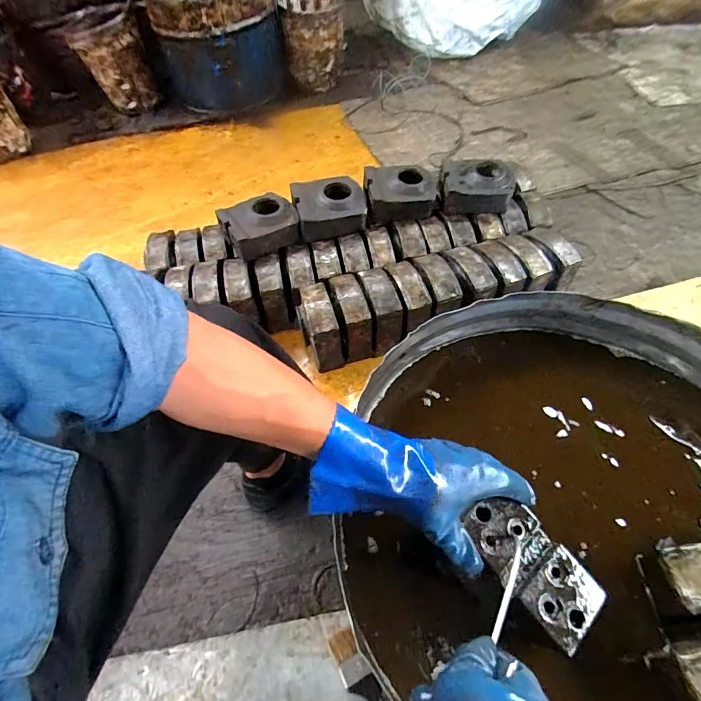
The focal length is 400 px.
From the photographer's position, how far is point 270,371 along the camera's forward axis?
364 mm

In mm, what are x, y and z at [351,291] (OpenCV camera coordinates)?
(3, -145, 972)

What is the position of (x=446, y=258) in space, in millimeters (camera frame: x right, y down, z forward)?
(249, -238, 1029)

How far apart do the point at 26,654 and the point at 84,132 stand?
9.164 ft

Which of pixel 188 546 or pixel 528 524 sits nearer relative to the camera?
pixel 528 524

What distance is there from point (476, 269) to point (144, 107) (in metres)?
2.137

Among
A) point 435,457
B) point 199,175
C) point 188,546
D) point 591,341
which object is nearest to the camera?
point 435,457

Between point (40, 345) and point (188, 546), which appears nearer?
point (40, 345)

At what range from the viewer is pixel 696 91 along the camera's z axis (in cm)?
193.5

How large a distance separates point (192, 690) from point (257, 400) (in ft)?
2.082

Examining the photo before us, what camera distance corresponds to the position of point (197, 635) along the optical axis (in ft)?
2.303

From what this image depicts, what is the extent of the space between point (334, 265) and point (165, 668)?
2.922 feet

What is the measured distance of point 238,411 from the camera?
1.128 ft

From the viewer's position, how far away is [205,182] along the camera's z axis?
1.695m

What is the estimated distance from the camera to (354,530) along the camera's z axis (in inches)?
19.56

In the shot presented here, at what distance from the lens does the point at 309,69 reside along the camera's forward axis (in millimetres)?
2066

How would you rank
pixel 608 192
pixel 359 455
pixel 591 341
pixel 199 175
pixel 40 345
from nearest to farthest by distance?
pixel 40 345 < pixel 359 455 < pixel 591 341 < pixel 608 192 < pixel 199 175

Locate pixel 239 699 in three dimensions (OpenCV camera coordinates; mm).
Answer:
(-180, 567, 647)

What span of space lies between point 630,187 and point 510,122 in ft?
2.112

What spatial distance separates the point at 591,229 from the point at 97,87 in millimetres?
2485

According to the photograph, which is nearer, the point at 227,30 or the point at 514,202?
the point at 514,202

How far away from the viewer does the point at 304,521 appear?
0.809 meters

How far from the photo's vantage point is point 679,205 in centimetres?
141.7
